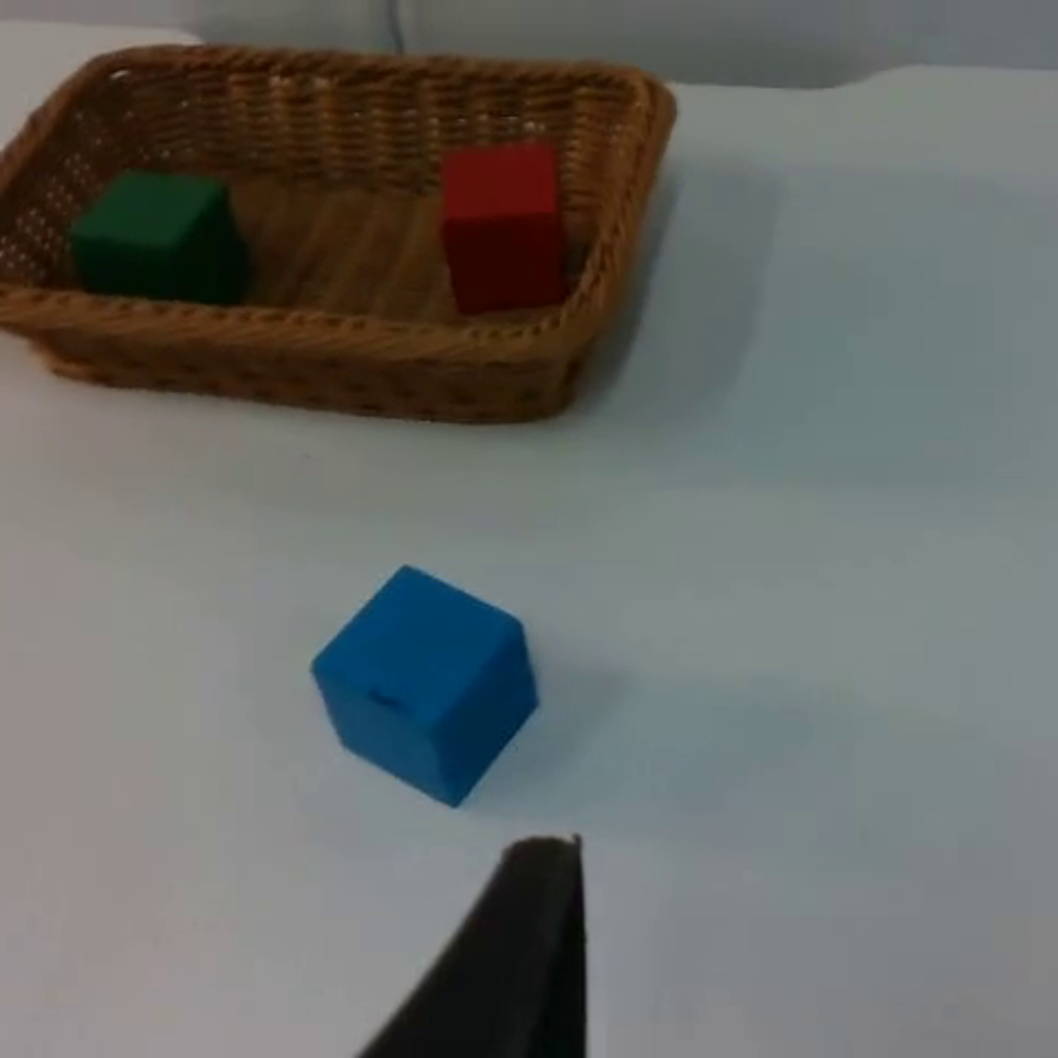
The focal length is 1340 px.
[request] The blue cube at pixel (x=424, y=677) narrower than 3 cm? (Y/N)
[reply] N
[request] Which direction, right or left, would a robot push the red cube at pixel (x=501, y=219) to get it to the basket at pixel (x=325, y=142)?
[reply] left
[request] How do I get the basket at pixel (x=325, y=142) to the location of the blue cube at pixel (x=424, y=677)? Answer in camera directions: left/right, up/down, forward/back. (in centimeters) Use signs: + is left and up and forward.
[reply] (-8.3, -23.9, -22.9)
